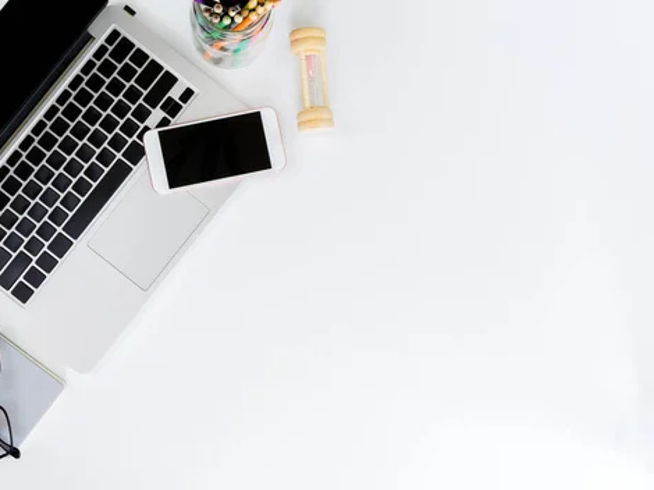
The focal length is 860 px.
[INFO] viewer distance to the laptop keyboard: 86.1 cm.
[INFO] distance camera to the notebook at pixel x=9, y=389: 86.0 cm.
[INFO] the white smartphone at pixel x=214, y=149 camera distance: 86.9 cm.
[INFO] the point at x=600, y=409 depth value: 89.1 cm.
[INFO] distance the notebook at pixel x=9, y=389 to the white smartphone at pixel x=214, y=149: 31.8 cm.
[INFO] the pencil holder depth value: 81.1 cm.
[INFO] camera depth of the point at x=540, y=254: 89.5 cm.
